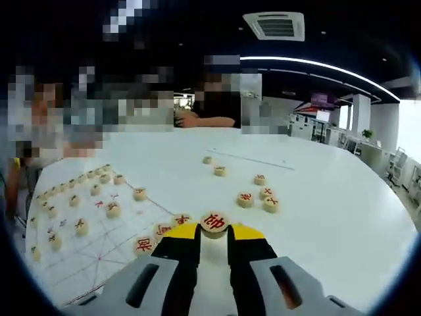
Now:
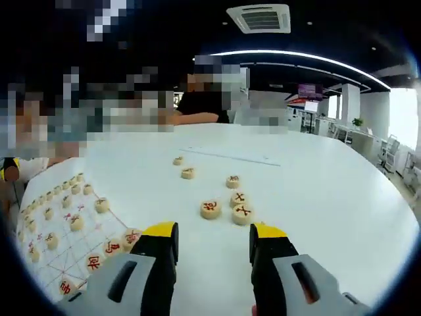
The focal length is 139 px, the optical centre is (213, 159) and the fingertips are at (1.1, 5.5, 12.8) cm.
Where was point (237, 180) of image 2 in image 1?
[263, 179]
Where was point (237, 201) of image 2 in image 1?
[266, 194]
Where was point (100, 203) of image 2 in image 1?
[139, 192]
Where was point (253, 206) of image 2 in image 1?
[279, 198]
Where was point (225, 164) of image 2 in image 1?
[250, 165]
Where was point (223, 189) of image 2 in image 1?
[252, 185]
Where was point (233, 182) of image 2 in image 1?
[260, 179]
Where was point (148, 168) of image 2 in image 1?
[180, 164]
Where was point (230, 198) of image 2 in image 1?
[259, 192]
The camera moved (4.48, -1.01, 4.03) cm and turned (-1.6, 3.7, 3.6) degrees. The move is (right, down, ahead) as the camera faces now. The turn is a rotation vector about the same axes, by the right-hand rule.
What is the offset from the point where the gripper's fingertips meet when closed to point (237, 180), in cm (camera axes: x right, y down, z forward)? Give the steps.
Same point in image 1: (263, 179)
Lens distortion: too large to triangulate
Estimated depth: about 22.7 cm
Right of the camera: about 4.1 cm
Down from the camera: about 3.6 cm
From the fingertips = (right, down, depth) - fingertips = (4.1, 3.6, 22.7) - (1.1, 5.5, 12.8) = (3.0, -1.9, 9.9) cm
Is that point where the fingertips would close? no
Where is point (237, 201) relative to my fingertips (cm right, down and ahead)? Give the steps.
Same point in image 1: (266, 194)
Lens distortion: too large to triangulate
Estimated depth: about 17.7 cm
Right of the camera: about 3.3 cm
Down from the camera: about 5.6 cm
From the fingertips = (right, down, depth) - fingertips = (3.3, 5.6, 17.7) - (1.1, 5.5, 12.8) = (2.2, 0.1, 4.9) cm
Is that point where the fingertips would close? no
